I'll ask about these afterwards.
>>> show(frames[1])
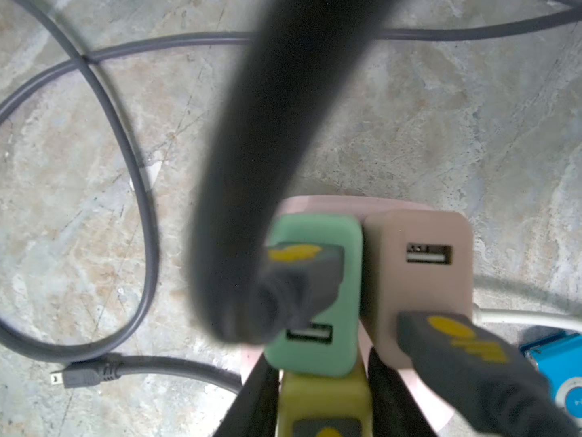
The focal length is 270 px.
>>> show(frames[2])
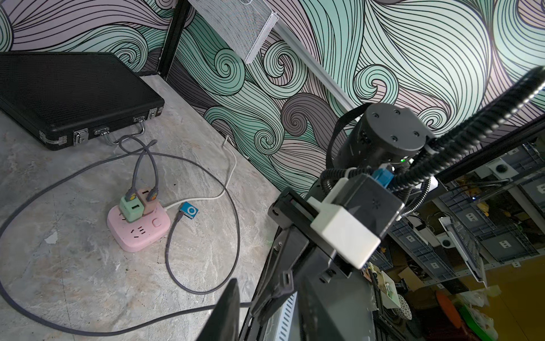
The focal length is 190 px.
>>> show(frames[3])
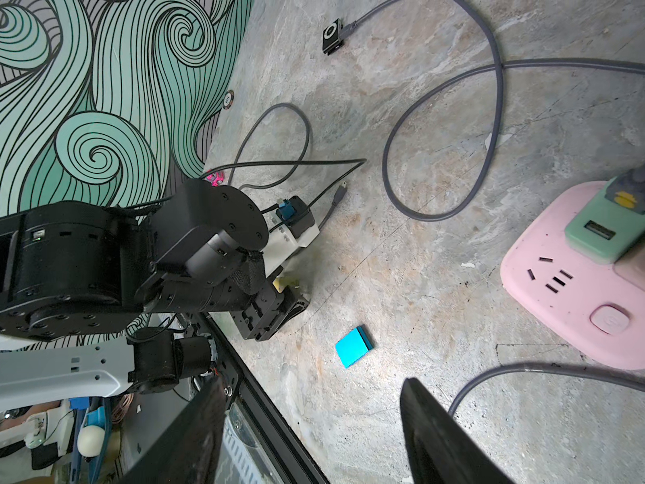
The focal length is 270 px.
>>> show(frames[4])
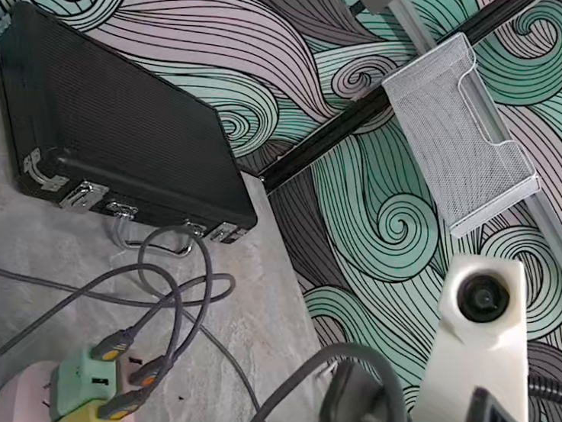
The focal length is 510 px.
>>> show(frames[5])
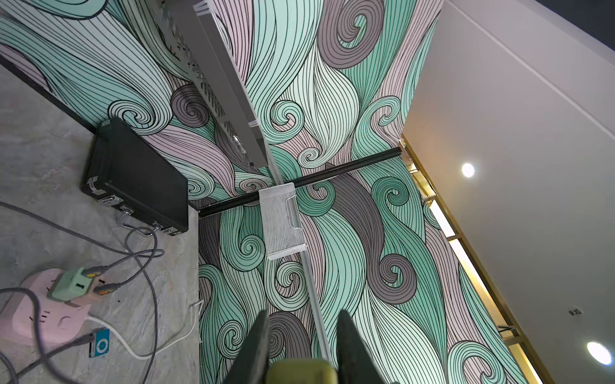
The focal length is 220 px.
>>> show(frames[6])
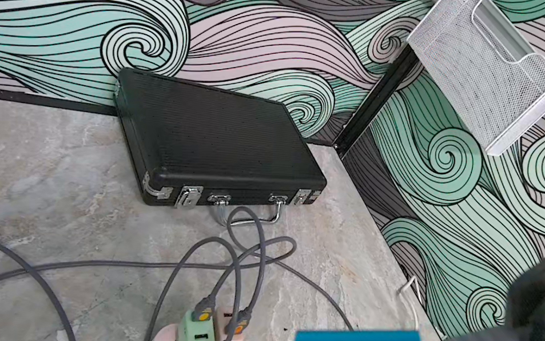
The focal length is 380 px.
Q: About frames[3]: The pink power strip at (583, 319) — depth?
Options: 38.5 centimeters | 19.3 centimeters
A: 19.3 centimeters
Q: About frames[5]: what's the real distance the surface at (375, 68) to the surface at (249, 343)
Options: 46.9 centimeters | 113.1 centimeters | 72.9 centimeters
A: 72.9 centimeters
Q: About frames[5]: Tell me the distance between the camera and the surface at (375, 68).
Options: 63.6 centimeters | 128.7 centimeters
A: 63.6 centimeters
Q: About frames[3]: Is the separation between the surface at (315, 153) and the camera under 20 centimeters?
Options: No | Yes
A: No
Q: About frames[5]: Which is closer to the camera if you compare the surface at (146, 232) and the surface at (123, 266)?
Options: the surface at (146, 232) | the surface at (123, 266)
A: the surface at (123, 266)
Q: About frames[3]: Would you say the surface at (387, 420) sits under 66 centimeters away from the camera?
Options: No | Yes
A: Yes
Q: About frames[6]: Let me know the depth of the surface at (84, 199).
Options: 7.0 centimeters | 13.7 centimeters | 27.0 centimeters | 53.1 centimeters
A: 53.1 centimeters
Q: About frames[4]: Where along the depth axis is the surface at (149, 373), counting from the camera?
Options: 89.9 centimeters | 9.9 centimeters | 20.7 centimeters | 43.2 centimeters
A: 43.2 centimeters
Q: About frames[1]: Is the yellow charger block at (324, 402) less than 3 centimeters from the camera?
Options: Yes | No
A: No
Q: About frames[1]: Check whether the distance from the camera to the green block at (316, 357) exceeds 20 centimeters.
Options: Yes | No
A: No
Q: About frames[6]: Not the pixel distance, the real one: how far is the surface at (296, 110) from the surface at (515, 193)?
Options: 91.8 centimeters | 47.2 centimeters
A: 47.2 centimeters
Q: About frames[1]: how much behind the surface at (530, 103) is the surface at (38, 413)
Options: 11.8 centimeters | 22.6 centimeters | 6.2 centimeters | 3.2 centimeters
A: 3.2 centimeters
